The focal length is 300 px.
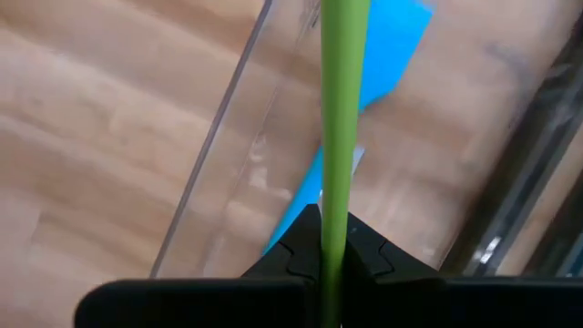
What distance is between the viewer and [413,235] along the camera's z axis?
0.653 feet

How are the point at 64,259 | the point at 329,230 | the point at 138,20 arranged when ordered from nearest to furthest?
1. the point at 329,230
2. the point at 138,20
3. the point at 64,259

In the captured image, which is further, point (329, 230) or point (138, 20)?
point (138, 20)

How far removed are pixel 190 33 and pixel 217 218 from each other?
116 mm

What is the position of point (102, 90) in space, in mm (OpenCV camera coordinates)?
(-119, -45, 178)

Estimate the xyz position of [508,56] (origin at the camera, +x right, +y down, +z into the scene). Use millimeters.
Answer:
(132, -68, 183)

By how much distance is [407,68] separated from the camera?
181 mm

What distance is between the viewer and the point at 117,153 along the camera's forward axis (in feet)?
0.607

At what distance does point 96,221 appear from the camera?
192 millimetres

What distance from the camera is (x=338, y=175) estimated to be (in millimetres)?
65

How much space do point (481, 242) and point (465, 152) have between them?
0.214ft

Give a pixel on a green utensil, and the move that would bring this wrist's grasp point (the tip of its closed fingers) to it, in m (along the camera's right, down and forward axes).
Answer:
(344, 109), offset (-0.001, -0.029, -0.050)

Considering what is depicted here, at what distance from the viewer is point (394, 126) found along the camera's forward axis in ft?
0.612

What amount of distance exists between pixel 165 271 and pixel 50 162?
0.328 ft

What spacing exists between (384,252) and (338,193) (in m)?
0.018

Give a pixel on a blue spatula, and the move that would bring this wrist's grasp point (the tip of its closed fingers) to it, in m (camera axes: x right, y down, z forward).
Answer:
(387, 55), offset (0.044, -0.084, 0.067)

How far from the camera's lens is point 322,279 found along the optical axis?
2.92 inches

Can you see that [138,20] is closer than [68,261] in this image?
Yes

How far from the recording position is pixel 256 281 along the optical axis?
35 millimetres
